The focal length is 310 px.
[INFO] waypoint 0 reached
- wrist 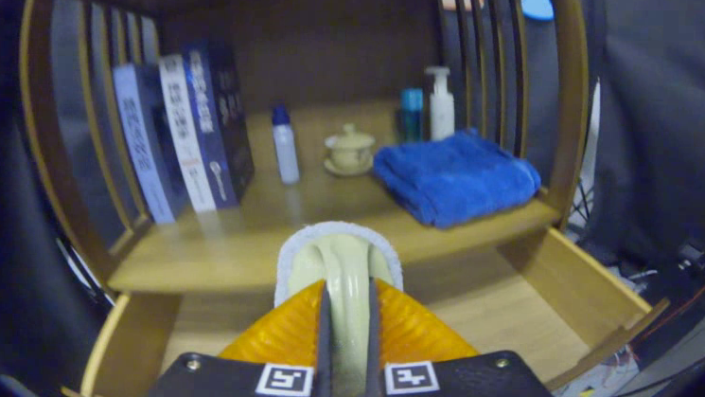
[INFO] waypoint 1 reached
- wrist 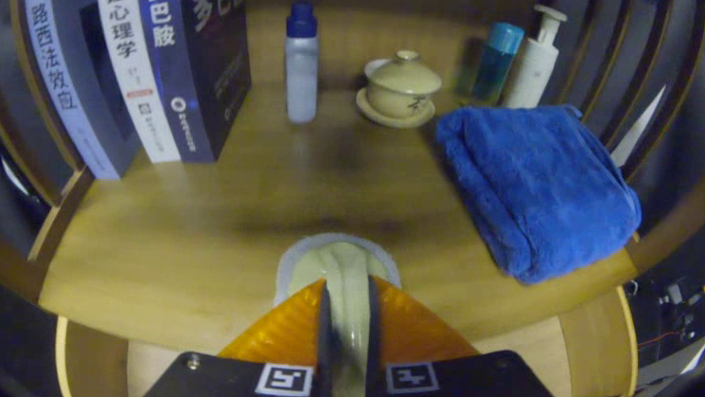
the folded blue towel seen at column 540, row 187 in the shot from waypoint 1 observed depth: 7.6 inches
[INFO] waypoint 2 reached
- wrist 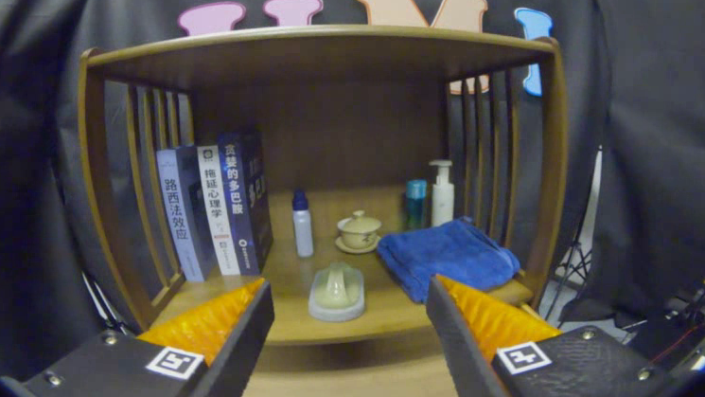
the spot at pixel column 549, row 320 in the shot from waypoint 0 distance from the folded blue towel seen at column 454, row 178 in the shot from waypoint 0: 9.5 inches
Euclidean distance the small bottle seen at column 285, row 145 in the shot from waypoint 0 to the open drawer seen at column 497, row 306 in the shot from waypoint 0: 15.6 inches
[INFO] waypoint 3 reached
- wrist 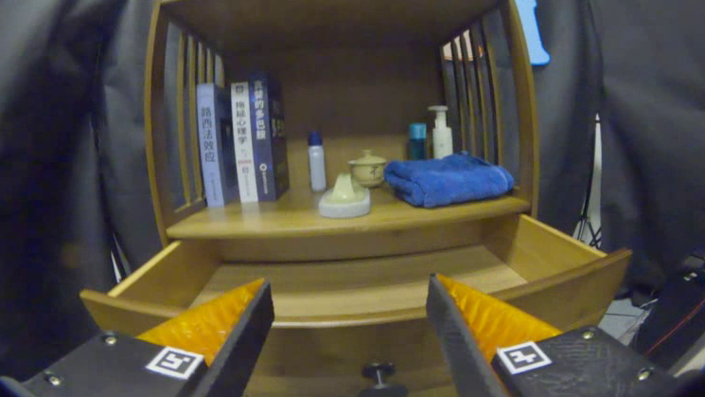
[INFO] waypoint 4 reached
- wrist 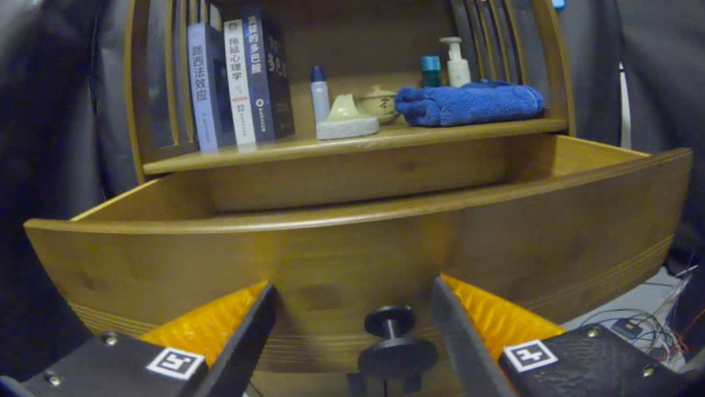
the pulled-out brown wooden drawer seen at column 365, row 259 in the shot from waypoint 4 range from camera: 5.6 inches
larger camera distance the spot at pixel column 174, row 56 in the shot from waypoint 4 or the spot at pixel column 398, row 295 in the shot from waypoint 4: the spot at pixel column 174, row 56 in the shot from waypoint 4
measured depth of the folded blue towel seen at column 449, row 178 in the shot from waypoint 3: 16.9 inches
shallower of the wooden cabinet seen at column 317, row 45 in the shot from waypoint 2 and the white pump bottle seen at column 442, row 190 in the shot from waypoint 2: the wooden cabinet
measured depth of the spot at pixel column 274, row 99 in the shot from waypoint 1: 13.3 inches
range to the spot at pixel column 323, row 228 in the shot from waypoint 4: 5.3 inches
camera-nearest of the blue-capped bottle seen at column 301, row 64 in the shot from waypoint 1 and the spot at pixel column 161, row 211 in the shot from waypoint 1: the spot at pixel column 161, row 211 in the shot from waypoint 1
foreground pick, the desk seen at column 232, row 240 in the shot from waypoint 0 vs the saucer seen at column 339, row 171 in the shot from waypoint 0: the desk
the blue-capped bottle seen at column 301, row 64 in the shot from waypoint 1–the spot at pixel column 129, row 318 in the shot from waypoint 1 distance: 10.7 inches
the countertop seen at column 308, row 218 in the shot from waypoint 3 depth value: 17.0 inches
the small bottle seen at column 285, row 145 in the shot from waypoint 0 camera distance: 17.9 inches
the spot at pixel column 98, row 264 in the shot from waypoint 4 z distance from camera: 5.7 inches
